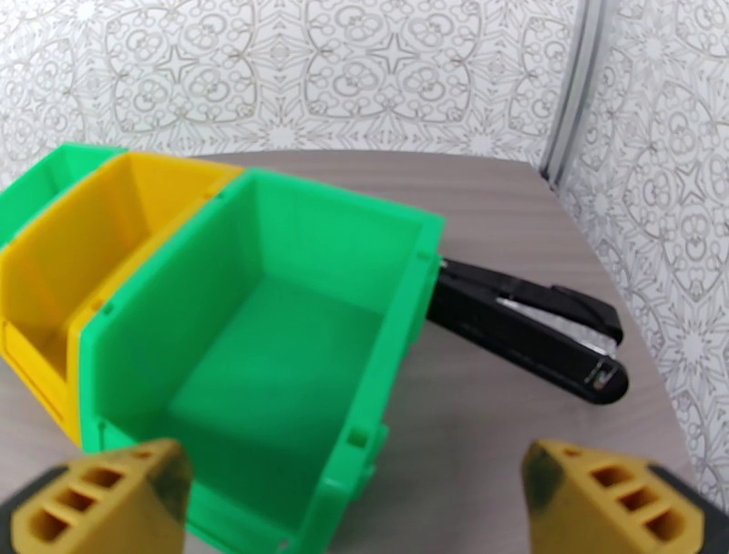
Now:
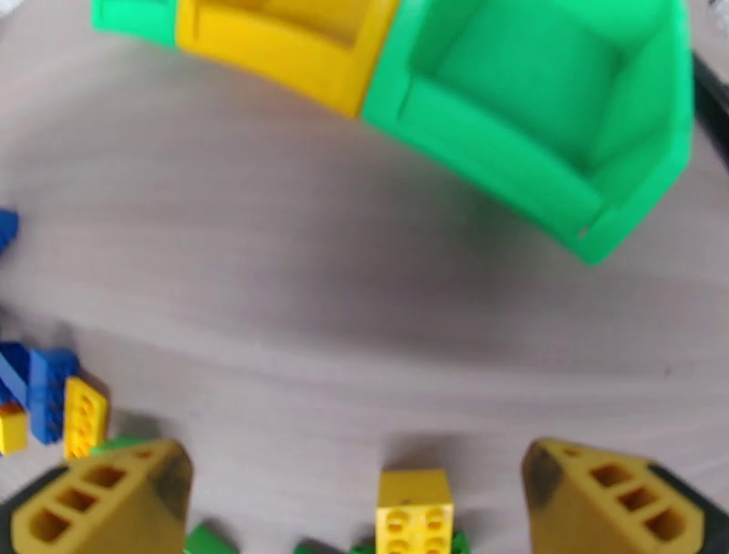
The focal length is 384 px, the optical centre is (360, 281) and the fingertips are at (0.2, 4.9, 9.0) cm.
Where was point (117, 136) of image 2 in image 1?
out of view
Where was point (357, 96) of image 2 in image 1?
[77, 428]
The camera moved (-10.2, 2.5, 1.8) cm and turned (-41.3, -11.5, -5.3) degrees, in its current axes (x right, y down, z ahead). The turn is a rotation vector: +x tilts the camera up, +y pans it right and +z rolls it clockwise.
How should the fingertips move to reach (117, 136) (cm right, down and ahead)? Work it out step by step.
In image 1: out of view, so can't triangulate
Depth ≈ 19.5 cm
Right of the camera ≈ -15.9 cm
Down from the camera ≈ -9.5 cm
From the fingertips = (right, down, depth) - fingertips = (-15.9, -9.5, 19.5) - (0.2, 4.9, 9.0) = (-16.1, -14.4, 10.5) cm
Between the fingers? no
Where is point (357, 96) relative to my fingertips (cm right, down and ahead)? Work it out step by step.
In image 1: (77, 428)
Lens distortion: too large to triangulate
Depth ≈ 14.2 cm
Right of the camera ≈ -0.1 cm
Down from the camera ≈ -7.5 cm
From the fingertips = (right, down, depth) - fingertips = (-0.1, -7.5, 14.2) - (0.2, 4.9, 9.0) = (-0.3, -12.4, 5.2) cm
Between the fingers? no
